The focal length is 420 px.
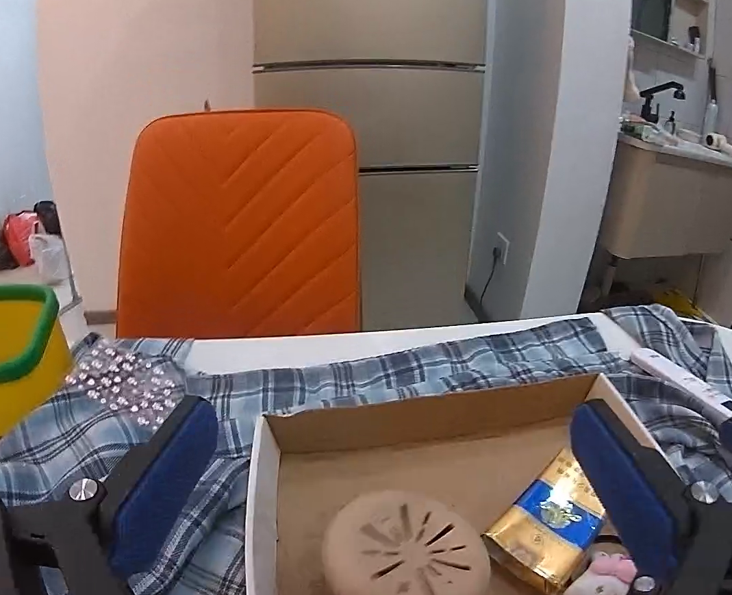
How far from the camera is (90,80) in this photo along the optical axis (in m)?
1.103

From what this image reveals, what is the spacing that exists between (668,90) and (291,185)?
5.588 feet

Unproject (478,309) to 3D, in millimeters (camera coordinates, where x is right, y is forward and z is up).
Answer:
(450, 1642, -48)

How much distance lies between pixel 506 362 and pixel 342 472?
0.578ft

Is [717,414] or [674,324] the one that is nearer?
[717,414]

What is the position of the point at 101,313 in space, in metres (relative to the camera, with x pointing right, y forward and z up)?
(-1.174, 1.597, -0.085)

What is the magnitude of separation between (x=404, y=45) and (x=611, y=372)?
2.547 ft

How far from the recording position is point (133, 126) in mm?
1233

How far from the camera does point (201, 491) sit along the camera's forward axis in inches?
8.86

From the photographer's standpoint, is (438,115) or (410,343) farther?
(438,115)

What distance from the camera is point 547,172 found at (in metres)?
1.077

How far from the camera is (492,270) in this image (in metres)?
1.513

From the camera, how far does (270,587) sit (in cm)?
17.3

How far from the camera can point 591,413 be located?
9.4 cm

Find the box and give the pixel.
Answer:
[261, 504]

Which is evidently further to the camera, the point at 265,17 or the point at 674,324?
the point at 265,17

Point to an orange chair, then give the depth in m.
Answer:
[242,224], 0.524 m

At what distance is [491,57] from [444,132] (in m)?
0.665

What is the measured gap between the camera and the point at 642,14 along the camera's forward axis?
3.715ft
